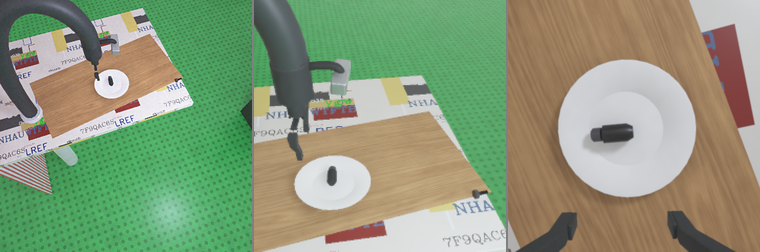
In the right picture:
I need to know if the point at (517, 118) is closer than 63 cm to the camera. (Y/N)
Y
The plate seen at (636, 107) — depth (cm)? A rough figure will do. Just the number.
26
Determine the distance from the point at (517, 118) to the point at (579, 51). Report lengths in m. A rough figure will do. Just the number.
0.11
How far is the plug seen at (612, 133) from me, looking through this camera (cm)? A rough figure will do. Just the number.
24
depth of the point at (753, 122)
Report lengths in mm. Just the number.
257
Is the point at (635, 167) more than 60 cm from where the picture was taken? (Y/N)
N
